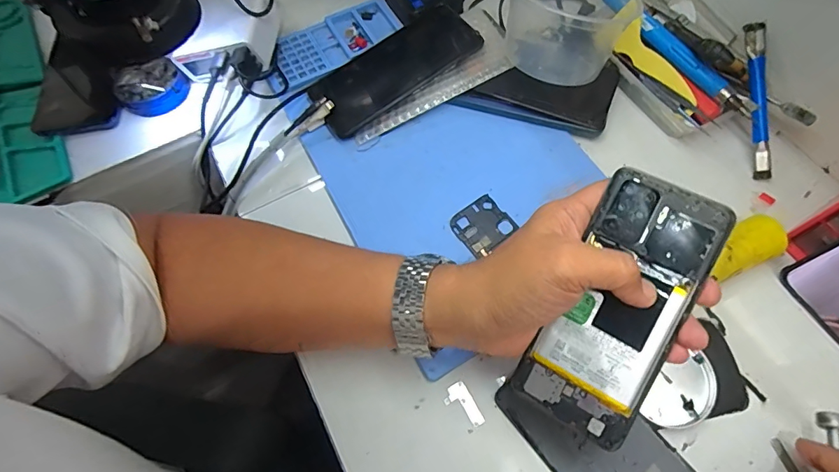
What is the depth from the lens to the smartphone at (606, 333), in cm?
26.6
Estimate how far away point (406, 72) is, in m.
0.423
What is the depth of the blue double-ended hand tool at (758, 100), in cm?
40.1
